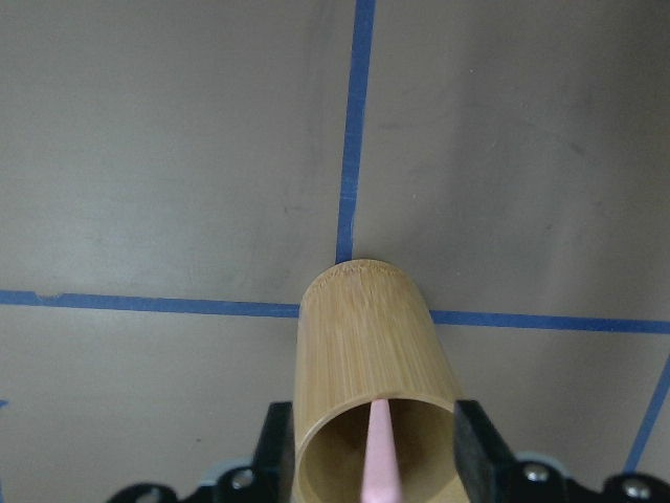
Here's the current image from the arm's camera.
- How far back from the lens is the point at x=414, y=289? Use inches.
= 11.4
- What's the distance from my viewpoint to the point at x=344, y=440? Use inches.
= 10.1
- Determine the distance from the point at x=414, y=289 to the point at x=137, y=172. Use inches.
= 6.8
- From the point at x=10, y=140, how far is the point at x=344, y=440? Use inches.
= 9.6
